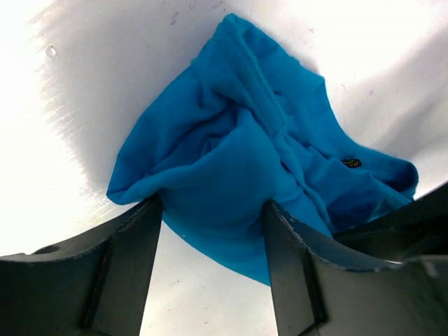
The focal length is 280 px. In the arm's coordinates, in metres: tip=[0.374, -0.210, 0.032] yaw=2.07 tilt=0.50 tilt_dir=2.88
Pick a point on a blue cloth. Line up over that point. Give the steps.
Blue cloth: at (231, 161)
Spot straight below the gripper: (211, 202)
Gap right in the image ≈ 0.008 m
Gap up in the image ≈ 0.027 m
Image right, in the arm's axes = (cos(yaw), sin(yaw)) = (cos(2.07), sin(2.07)) = (-0.479, 0.878)
Image up, in the arm's axes = (-sin(yaw), cos(yaw)) = (-0.878, -0.479)
Move = gap right × image right + gap up × image up = 0.008 × (-0.479, 0.878) + 0.027 × (-0.878, -0.479) = (-0.028, -0.006) m
Goal = tip + move = (0.374, -0.210) + (-0.028, -0.006) = (0.346, -0.216) m
Distance to move = √((-0.028)² + (-0.006)²) = 0.029 m
Lined up to begin with (within 0.02 m)? 0.029 ≥ 0.02, so no
